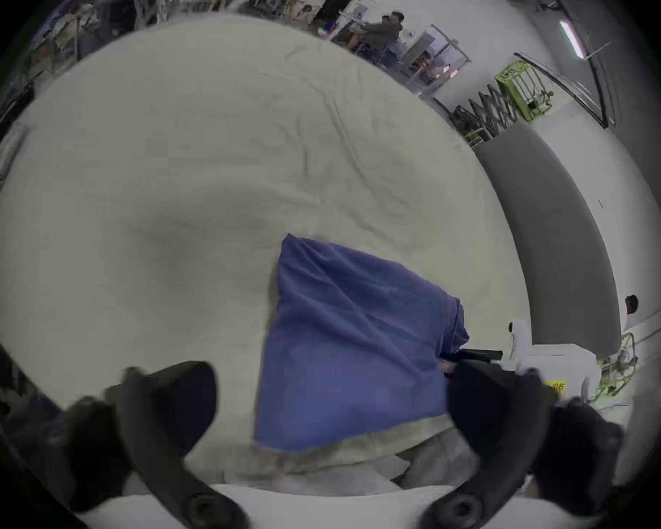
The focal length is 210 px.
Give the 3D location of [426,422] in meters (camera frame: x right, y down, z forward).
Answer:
(0.125, 0.207, 0.198)

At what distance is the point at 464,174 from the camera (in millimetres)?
624

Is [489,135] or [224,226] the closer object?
[224,226]

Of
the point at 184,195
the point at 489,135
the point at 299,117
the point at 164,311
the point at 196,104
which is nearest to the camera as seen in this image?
the point at 164,311

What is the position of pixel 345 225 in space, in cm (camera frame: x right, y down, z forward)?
(1.7, -4.6, 23.7)

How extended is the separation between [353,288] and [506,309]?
57.4 centimetres

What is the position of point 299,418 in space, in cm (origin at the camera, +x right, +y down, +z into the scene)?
(-2.4, 12.1, 13.1)

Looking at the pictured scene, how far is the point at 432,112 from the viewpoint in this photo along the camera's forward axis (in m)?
0.876

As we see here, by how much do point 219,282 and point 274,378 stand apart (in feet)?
0.288

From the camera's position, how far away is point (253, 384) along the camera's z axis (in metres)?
0.135

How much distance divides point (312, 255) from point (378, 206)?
14.4 cm

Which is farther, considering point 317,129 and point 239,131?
point 317,129

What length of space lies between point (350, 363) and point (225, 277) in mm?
129

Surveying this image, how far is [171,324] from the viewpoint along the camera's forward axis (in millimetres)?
120

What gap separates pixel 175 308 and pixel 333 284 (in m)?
0.137

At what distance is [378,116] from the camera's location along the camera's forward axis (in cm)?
41.2

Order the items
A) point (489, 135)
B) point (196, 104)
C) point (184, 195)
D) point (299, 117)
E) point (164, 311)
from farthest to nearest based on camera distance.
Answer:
point (489, 135) > point (299, 117) > point (196, 104) > point (184, 195) > point (164, 311)

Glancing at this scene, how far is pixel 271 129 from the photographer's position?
9.11 inches

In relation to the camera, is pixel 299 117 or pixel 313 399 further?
pixel 299 117

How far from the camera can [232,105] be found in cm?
21.5

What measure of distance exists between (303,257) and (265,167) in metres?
0.115

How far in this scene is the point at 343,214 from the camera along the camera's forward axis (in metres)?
0.242

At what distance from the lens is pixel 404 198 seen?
12.73 inches
